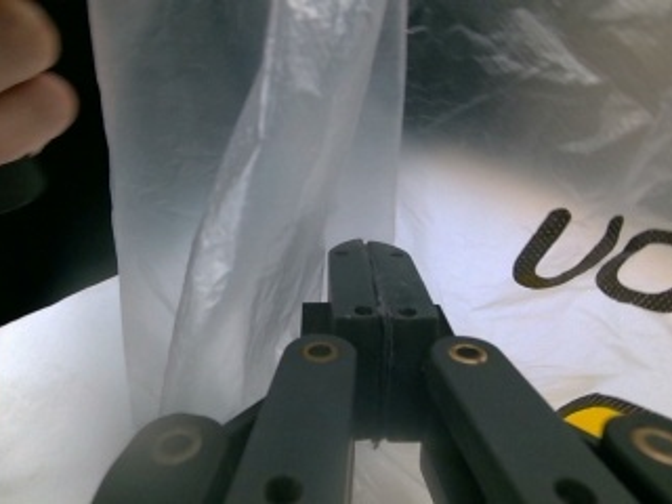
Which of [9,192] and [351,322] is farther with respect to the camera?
[9,192]

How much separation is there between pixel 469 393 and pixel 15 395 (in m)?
0.419

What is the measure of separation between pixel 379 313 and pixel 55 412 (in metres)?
0.361

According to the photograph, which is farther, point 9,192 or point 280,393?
point 9,192

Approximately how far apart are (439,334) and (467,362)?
1.4 centimetres

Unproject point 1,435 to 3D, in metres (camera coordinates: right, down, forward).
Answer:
(-0.250, 0.137, 0.332)

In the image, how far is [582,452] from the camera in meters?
0.052

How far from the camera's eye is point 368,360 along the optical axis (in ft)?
0.264

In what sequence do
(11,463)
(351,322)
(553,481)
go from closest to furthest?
(553,481) < (351,322) < (11,463)

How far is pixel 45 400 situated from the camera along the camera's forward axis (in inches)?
13.93

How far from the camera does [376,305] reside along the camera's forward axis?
8.5 cm

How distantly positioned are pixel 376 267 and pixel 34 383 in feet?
1.265

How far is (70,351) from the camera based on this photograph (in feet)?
1.287

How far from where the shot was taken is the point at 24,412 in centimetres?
34.7

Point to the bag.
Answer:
[248, 211]

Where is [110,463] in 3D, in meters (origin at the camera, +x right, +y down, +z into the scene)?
(-0.153, 0.143, 0.303)

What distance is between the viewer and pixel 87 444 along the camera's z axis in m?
0.317

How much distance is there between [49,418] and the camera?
0.339 meters
